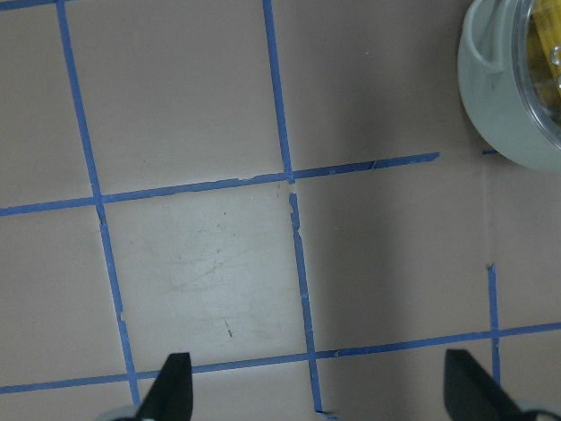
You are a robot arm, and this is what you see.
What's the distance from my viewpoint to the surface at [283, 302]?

0.531 m.

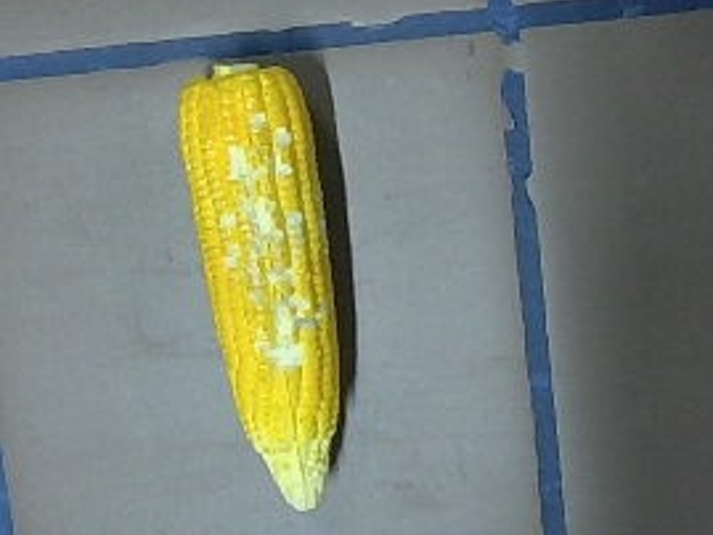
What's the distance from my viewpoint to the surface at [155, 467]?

0.553 m.

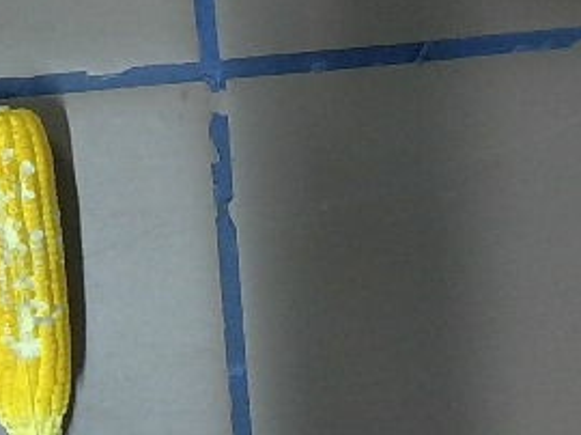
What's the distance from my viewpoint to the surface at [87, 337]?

0.512 m.

